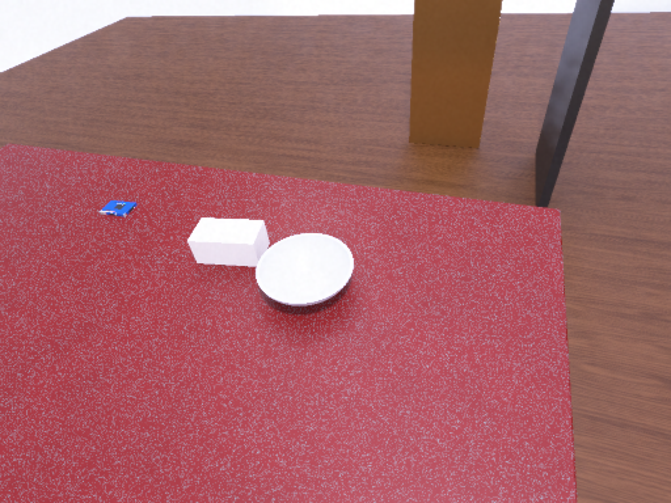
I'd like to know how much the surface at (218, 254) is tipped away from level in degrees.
90 deg
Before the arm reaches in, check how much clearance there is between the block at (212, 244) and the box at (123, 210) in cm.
17.9 centimetres
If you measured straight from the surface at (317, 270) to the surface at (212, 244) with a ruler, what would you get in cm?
14.6 centimetres
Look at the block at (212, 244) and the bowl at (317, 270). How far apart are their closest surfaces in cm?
1.7 centimetres
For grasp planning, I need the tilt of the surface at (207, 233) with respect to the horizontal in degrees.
1 deg
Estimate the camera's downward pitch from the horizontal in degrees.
43 deg
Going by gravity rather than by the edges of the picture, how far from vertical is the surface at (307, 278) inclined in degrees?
90 deg
